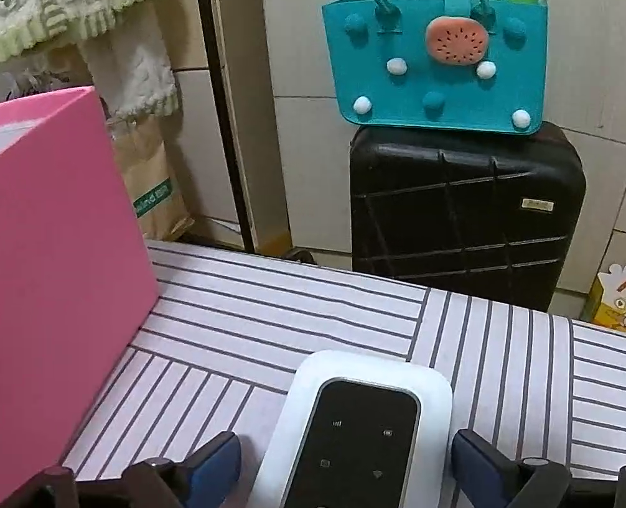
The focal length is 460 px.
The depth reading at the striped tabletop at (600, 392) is 16.3 cm.
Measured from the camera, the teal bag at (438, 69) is 60.2 cm away.
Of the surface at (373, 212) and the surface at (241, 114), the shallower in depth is the surface at (373, 212).
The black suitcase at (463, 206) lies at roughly 66.1 cm from the camera.
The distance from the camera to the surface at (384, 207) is 70.4 cm.
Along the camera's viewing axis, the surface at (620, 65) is 62.9 cm out.
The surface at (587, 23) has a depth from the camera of 61.2 cm.
